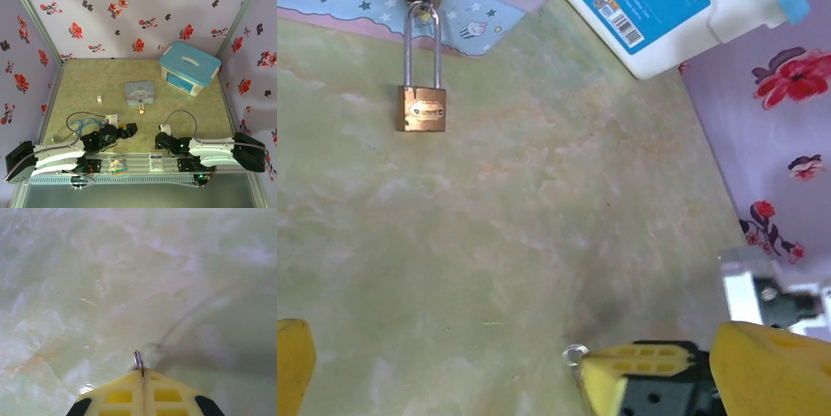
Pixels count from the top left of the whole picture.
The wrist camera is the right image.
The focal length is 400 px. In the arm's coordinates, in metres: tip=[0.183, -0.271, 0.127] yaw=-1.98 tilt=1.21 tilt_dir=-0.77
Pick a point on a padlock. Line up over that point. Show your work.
Padlock: pixel (422, 108)
Spot straight below the gripper: (329, 364)
Offset right in the picture ≈ 0.011 m
Offset up in the picture ≈ 0.137 m
Picture right, in the arm's axes = (cos(yaw), sin(yaw)) = (cos(-1.98), sin(-1.98)) = (-0.398, -0.917)
Picture up, in the arm's axes = (-sin(yaw), cos(yaw)) = (0.917, -0.398)
Move = offset right × picture right + offset up × picture up = 0.011 × (-0.398, -0.917) + 0.137 × (0.917, -0.398) = (0.121, -0.065) m
New position = tip + move = (0.183, -0.271) + (0.121, -0.065) = (0.304, -0.336) m
Distance to move = √(0.121² + (-0.065)²) = 0.137 m
Lined up before moving (within 0.02 m)? 0.137 ≥ 0.02, so no
